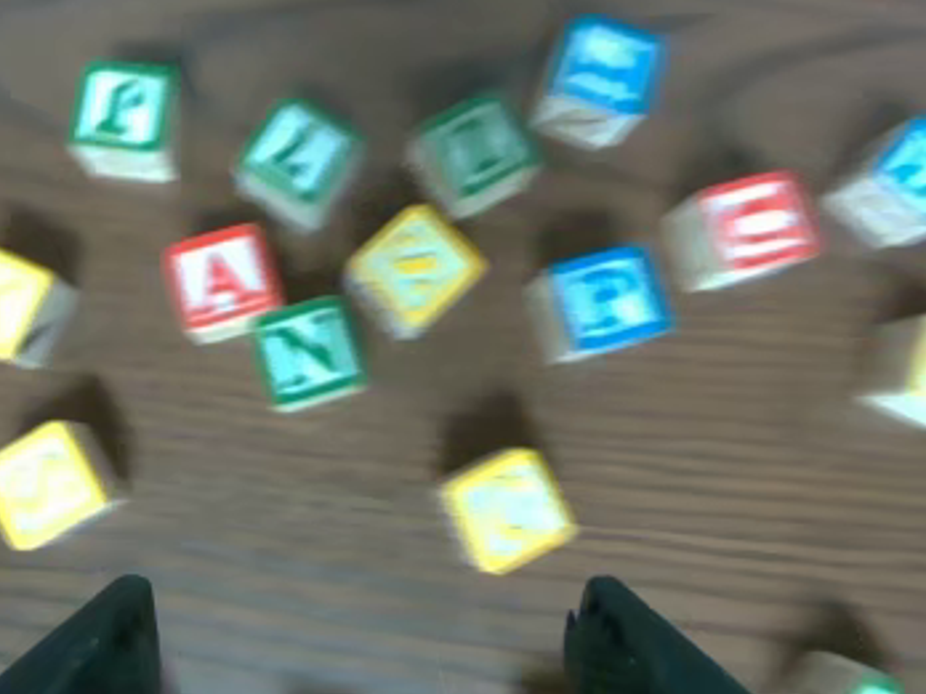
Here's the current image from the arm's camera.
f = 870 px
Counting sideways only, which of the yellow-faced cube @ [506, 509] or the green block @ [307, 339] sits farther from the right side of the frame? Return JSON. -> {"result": "the green block"}
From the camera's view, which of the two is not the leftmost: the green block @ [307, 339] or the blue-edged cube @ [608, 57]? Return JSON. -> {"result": "the blue-edged cube"}
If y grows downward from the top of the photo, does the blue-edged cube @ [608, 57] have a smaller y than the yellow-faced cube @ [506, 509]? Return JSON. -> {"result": "yes"}
